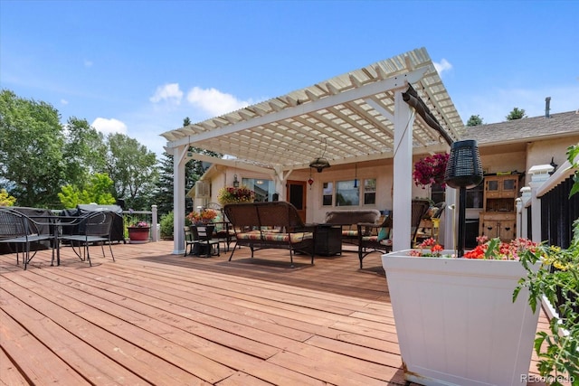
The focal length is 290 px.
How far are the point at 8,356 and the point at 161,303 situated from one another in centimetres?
106

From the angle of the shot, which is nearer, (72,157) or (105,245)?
(105,245)

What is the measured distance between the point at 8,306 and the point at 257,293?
2042 mm

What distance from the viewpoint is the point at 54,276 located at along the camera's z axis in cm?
366

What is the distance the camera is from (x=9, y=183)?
63.2 feet

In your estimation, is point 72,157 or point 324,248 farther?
point 72,157

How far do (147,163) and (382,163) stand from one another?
26.7 metres

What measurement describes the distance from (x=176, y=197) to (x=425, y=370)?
5.69 m

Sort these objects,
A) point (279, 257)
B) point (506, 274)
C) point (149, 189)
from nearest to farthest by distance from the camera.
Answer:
point (506, 274) < point (279, 257) < point (149, 189)

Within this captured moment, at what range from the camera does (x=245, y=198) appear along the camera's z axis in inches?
270

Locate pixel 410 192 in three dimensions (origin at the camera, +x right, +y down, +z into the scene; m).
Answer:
(1.32, -0.01, 3.18)

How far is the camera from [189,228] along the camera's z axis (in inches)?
233

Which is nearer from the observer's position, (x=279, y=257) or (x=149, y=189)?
(x=279, y=257)

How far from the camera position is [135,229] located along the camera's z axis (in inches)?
331

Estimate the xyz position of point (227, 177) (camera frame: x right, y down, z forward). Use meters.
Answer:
(-2.29, -0.57, 10.75)

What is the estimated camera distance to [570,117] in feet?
24.2

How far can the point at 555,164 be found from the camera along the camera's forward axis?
6.09m

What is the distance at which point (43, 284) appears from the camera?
10.5ft

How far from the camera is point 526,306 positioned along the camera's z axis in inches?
41.0

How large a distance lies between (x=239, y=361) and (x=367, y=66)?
10.6ft

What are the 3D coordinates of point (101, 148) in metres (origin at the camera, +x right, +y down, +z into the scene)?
(-18.21, -4.30, 28.20)

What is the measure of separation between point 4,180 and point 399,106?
25396 mm

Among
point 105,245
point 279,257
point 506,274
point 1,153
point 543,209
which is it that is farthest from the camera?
point 1,153
